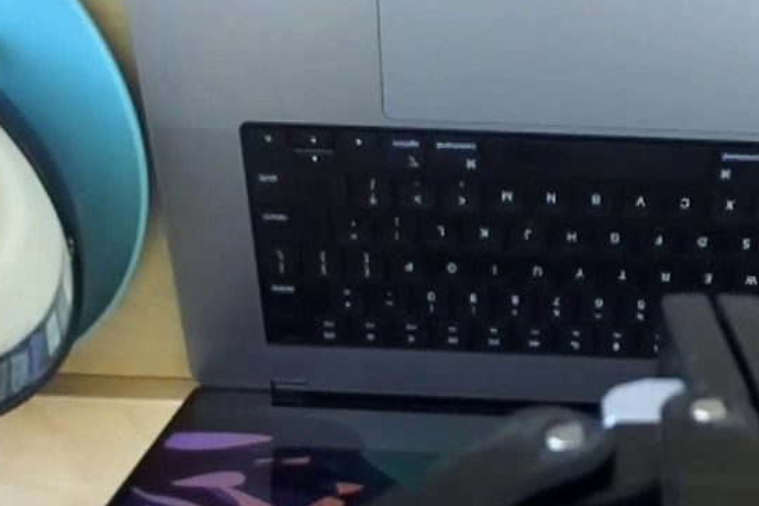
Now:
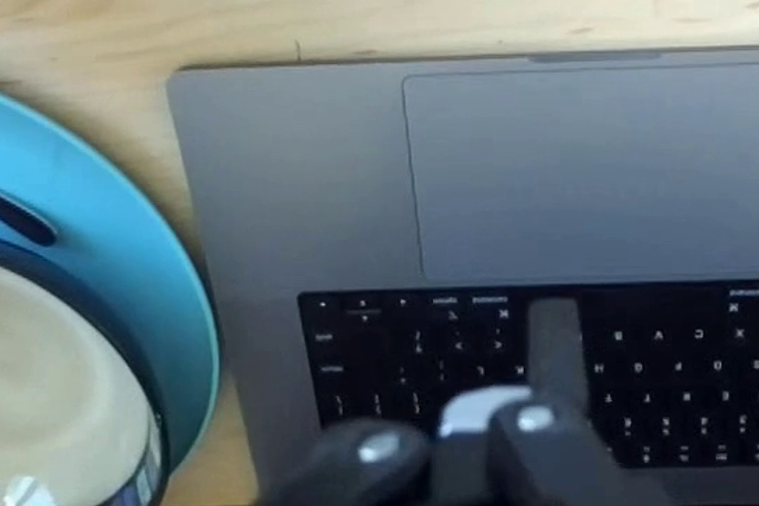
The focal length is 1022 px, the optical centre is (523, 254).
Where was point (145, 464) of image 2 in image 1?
[55, 309]
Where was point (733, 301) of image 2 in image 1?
[725, 167]
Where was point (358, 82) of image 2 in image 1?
out of view
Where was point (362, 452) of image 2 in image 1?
on the gripper
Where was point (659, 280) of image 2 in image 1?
[645, 137]
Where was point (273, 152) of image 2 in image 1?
out of view
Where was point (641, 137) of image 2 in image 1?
out of view
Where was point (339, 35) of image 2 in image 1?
out of view
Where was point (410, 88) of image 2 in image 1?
out of view
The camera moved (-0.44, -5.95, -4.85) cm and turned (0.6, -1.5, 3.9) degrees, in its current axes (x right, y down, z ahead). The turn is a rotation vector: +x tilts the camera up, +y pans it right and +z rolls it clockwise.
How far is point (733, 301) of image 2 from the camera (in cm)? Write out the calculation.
Match in image 1: (725, 167)
Lens distortion: small
Without the rotation = (725, 167) rotated by (-0.6, 1.5, -3.9) degrees = (747, 163)
Parallax in y = 163 - 301 = -138 px
Pixels from centre = 163 - 254 = -91 px
Depth = (focal length * move down - pixels from centre * move ahead) / parallax = (1022 * (-5.95) - (-91) * (-4.85)) / (-138) = (-6080.9 - 441.35) / (-138) = -6522.25 / (-138) = 47.3 cm
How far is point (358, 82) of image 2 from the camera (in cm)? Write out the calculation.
Match in image 1: out of view, so can't triangulate
Depth by eye: about 42.3 cm
